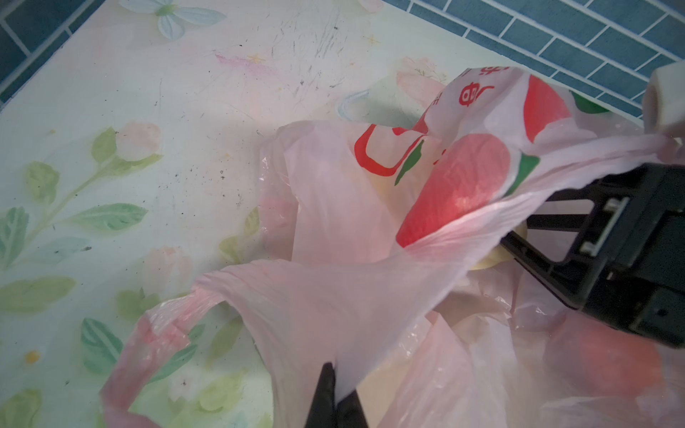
What distance separates pixel <141, 204> from the camera, in centimeters? Digits only.
Answer:
21.8
depth of pixel <90, 295> relative to pixel <515, 84>, how much more
(in centimeters) Digits only.
Answer:
6.3
camera to pixel <392, 71> distance pls
(in centimeters) Digits only.
Answer:
36.9
Which of pixel <508, 127> and pixel <538, 55> is the camera farther from?
Answer:
pixel <538, 55>
what depth is pixel <231, 261> at
(in centimeters) Digits only.
Answer:
22.1
Using depth, how far is pixel <515, 84> from pixel <141, 204>, in centimeters? Digits only.
Answer:
28.9
